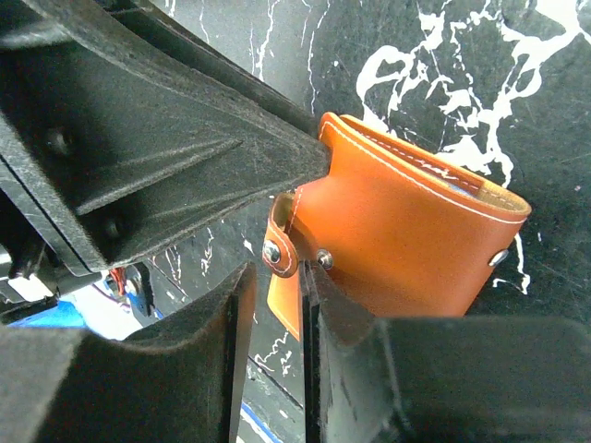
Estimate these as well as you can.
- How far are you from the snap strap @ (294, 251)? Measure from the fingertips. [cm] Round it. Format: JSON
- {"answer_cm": 1}
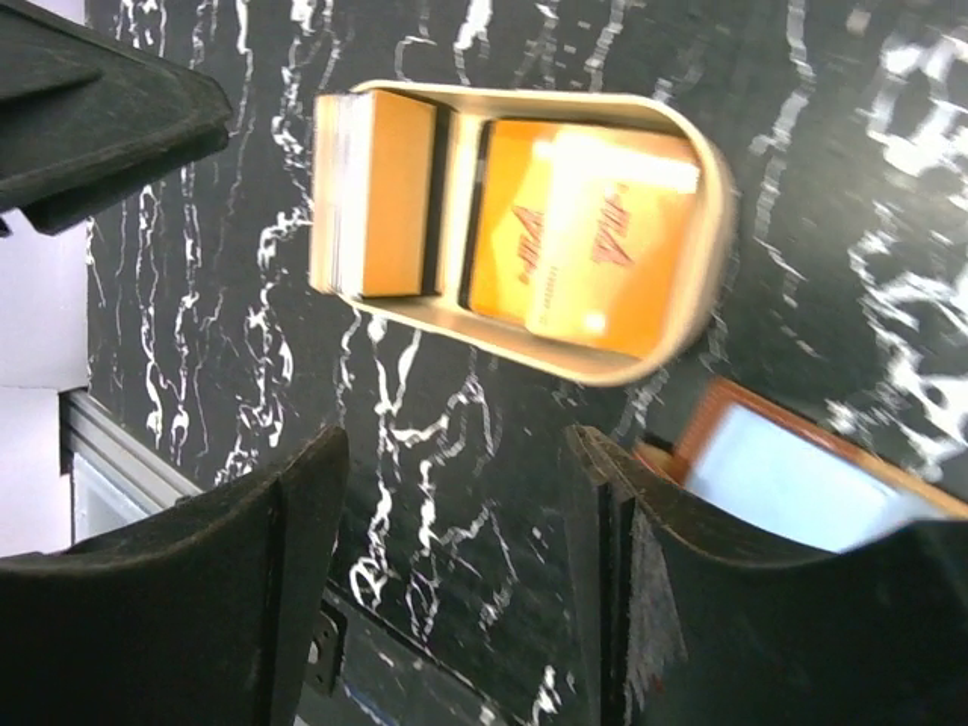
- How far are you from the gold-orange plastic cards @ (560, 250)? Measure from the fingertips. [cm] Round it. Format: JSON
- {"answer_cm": 12}
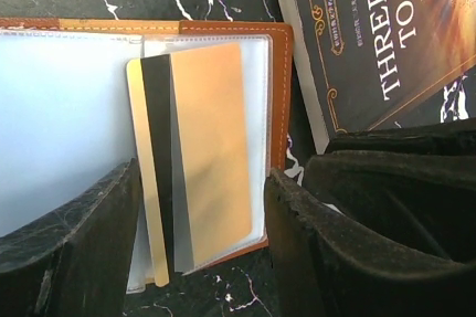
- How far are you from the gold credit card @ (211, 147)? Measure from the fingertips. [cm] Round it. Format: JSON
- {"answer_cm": 2}
